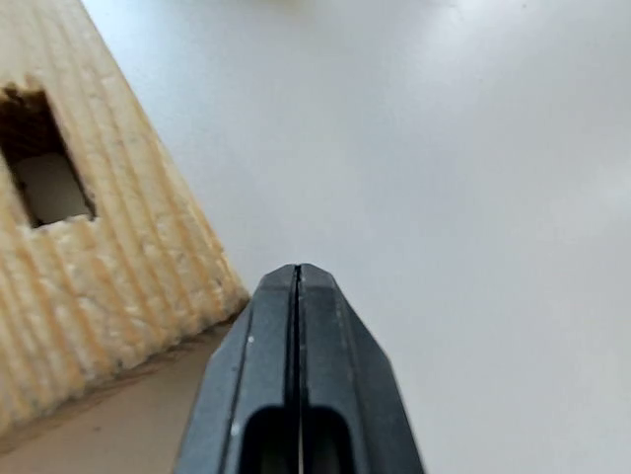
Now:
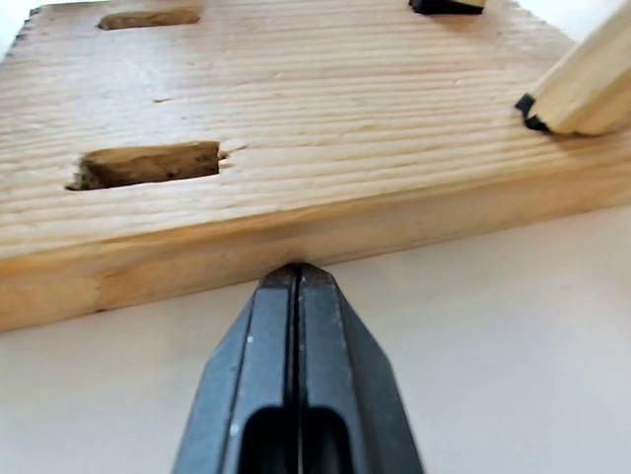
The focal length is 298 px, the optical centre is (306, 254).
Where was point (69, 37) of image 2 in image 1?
out of view
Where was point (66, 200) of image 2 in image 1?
out of view
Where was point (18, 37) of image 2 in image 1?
out of view
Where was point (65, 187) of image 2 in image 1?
out of view
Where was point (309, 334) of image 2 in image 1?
on the gripper
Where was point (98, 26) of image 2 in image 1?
out of view
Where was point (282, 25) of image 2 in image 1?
out of view
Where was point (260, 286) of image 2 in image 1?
on the gripper
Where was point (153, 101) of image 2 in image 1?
out of view
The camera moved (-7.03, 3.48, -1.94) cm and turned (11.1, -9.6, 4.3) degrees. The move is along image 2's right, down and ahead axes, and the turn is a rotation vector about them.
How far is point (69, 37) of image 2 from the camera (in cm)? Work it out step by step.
Match in image 1: out of view, so can't triangulate
Depth ≈ 12.2 cm
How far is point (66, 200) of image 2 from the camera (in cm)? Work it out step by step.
Match in image 1: out of view, so can't triangulate
Depth ≈ 7.7 cm
